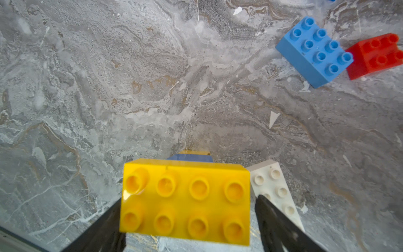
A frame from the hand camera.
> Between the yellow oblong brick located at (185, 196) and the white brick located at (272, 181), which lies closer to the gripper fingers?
the yellow oblong brick
